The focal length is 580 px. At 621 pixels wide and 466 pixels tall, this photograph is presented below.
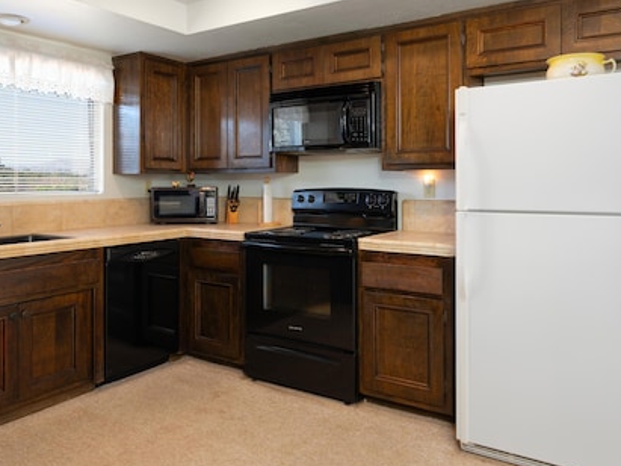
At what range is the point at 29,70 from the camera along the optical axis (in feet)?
10.7

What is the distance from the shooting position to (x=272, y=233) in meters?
3.38

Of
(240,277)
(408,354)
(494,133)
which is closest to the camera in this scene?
(494,133)

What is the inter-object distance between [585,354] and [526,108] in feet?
3.30

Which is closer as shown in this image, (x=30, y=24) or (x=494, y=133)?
(x=494, y=133)

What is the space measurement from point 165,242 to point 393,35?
1859mm

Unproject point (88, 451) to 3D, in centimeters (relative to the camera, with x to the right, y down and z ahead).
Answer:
(-98, 96, 252)

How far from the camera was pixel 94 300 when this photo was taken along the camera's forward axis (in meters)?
3.14

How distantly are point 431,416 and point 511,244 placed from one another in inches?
42.1

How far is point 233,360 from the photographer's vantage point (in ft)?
11.9

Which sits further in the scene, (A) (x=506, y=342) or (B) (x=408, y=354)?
(B) (x=408, y=354)

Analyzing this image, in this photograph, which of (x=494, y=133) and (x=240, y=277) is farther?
(x=240, y=277)

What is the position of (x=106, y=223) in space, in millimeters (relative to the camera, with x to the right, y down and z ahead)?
(-1417, -68, 3880)

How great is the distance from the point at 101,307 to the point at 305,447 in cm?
138

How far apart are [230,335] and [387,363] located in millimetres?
1054

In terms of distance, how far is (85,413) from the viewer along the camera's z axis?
2901 millimetres

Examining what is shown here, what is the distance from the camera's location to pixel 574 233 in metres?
2.38

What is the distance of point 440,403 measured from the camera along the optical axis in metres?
2.95

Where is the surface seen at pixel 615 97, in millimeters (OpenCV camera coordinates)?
(1152, -518, 2277)

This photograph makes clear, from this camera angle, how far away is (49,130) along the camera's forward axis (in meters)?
3.56

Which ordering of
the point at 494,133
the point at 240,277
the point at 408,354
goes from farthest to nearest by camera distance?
the point at 240,277 → the point at 408,354 → the point at 494,133

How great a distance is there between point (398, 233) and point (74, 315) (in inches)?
74.0

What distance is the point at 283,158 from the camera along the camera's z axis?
3.84m
